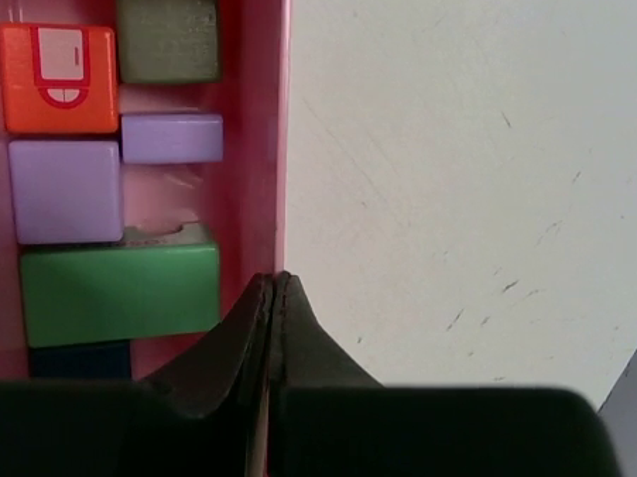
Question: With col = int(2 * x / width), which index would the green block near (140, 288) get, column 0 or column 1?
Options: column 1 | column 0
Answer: column 0

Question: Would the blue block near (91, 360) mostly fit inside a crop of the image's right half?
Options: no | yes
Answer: no

